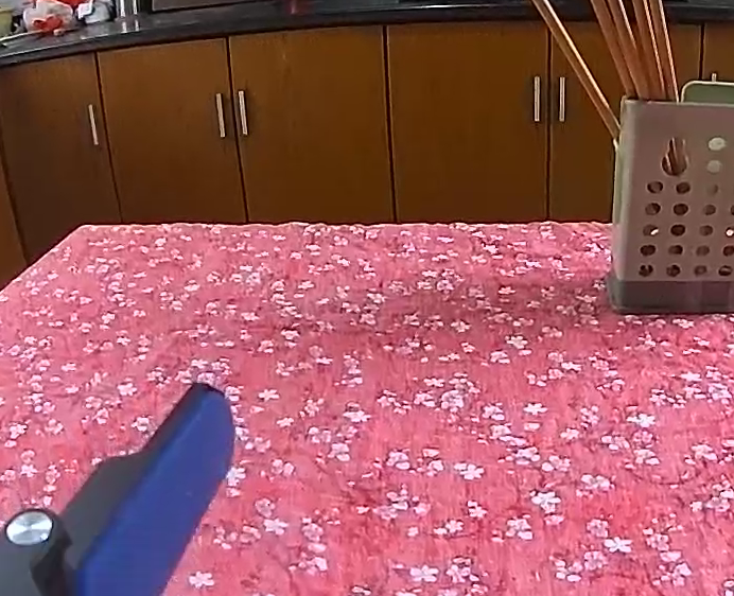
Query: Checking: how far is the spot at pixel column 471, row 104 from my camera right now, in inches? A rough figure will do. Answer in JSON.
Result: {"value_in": 57}
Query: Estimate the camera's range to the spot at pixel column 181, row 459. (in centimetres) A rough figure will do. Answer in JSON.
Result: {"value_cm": 10}
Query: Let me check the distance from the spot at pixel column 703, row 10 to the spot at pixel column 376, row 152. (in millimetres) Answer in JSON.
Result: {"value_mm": 855}
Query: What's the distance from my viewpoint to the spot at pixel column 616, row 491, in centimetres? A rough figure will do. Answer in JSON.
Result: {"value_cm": 27}
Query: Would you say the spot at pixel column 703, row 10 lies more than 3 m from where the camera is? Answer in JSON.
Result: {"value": false}
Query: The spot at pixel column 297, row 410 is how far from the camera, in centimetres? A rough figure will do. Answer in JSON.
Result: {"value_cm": 35}
